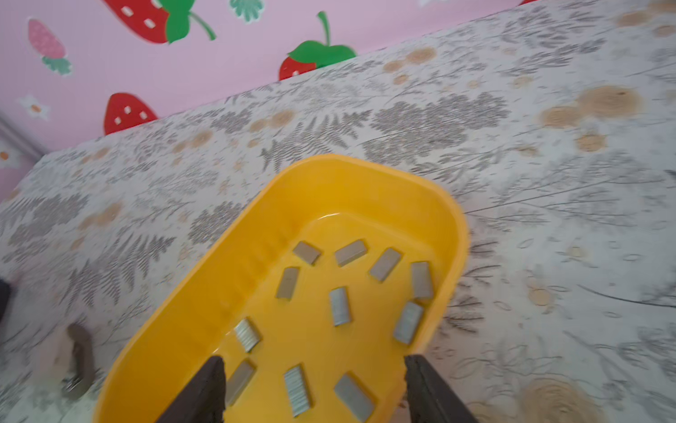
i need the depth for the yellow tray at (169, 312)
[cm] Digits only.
21.6

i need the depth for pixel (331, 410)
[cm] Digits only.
20.4

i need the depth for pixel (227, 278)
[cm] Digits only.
24.5

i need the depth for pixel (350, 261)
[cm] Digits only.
26.4

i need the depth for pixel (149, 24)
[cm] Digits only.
49.1

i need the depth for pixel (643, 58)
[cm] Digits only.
31.5

